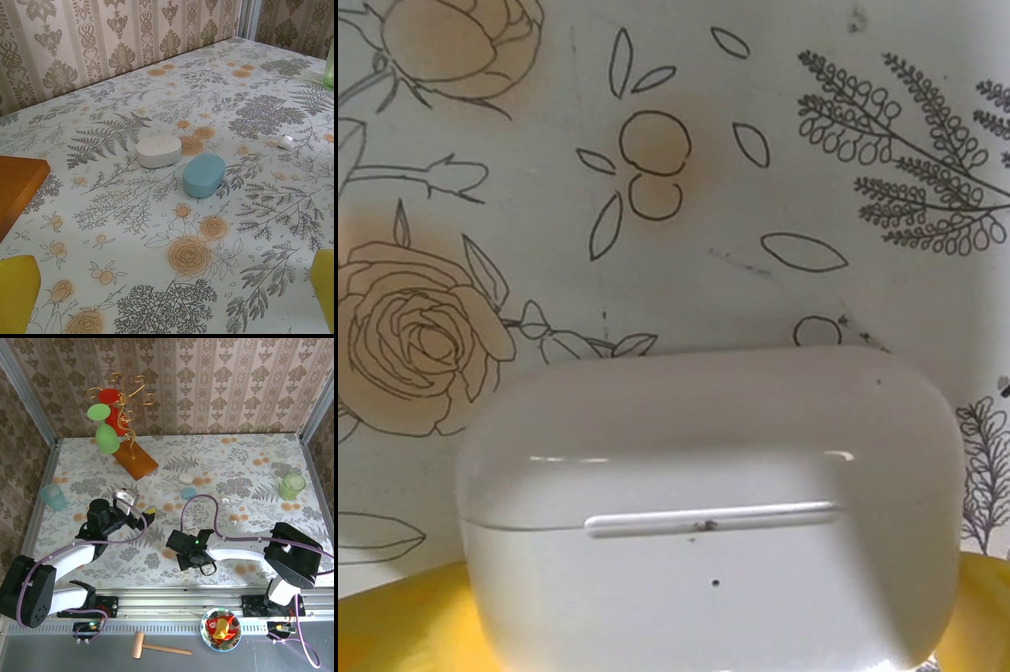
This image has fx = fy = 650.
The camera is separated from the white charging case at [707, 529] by 69 millimeters.
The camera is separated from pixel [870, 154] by 80 millimeters.
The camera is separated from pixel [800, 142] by 80 millimeters.
